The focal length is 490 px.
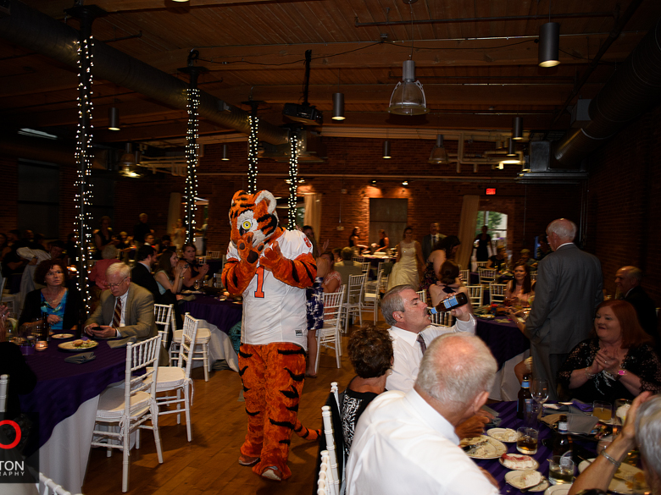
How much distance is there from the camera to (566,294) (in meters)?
3.88

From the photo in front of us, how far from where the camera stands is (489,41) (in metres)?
6.46

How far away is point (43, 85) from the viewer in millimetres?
8302

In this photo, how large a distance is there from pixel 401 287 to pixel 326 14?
4284 millimetres

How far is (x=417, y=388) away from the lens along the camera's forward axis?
1.49m

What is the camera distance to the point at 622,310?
2.76m

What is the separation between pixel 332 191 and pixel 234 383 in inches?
404

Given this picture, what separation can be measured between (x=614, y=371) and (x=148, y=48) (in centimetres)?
718

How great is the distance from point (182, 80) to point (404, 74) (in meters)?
4.40

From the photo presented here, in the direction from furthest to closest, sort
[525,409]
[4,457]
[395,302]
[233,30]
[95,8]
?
[233,30] → [95,8] → [395,302] → [525,409] → [4,457]

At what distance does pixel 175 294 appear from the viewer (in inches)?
231

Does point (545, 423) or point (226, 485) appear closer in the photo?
point (545, 423)

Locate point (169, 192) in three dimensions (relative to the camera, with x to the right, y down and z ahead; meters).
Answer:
(-5.56, -1.89, 16.84)

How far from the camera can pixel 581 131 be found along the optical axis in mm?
8226

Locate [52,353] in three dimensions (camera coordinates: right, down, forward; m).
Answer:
(-1.87, 0.71, 3.28)

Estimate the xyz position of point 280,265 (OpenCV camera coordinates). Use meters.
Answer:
(-0.33, 0.12, 3.30)

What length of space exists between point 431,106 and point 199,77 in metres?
4.65

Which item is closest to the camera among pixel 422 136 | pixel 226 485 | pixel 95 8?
pixel 226 485

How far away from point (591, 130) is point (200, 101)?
240 inches

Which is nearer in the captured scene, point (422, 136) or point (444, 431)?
point (444, 431)

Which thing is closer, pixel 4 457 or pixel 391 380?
pixel 4 457

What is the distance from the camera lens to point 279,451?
337cm

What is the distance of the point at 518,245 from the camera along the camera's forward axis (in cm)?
1391
